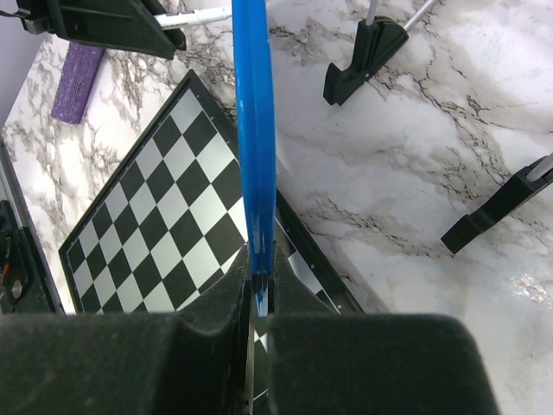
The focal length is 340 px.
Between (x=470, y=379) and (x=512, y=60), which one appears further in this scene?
(x=512, y=60)

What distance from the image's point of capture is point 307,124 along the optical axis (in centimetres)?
29.9

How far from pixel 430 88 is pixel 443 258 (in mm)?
123

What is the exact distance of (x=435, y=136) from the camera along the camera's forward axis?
0.793 feet

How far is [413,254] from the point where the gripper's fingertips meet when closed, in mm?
138

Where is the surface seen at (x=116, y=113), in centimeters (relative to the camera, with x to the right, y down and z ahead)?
(-22.4, -13.2, 46.4)

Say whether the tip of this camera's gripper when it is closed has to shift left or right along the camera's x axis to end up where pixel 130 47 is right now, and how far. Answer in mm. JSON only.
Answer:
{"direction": "left", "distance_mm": 107}

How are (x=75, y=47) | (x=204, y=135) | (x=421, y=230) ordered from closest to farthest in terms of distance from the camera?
(x=421, y=230), (x=204, y=135), (x=75, y=47)

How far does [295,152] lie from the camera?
30.2 cm

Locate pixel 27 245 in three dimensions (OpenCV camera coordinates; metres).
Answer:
(-0.411, 0.058, 0.547)

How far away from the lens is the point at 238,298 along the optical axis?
0.290ft

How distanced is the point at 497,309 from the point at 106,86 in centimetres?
53.2

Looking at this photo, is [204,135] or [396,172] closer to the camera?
[396,172]

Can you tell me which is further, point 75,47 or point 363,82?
point 75,47

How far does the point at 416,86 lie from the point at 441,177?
7.2cm

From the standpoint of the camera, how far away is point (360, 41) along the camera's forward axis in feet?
0.787

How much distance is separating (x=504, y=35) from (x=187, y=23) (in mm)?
219

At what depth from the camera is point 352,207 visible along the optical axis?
0.881 ft

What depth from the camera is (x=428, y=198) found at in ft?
0.787

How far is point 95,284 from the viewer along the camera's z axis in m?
0.410

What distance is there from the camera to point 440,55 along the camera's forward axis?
0.807 feet

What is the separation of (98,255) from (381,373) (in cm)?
44.9

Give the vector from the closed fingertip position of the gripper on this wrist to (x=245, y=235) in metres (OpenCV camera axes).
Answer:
(-0.023, 0.003, 0.146)

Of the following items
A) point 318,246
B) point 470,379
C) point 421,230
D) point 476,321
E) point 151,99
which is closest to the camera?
point 470,379

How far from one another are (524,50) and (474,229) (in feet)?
0.407

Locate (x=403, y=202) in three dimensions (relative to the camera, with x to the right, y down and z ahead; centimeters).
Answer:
(9.2, -0.5, 24.8)

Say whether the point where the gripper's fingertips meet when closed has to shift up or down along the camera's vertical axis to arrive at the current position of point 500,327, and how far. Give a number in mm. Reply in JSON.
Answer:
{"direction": "down", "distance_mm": 54}
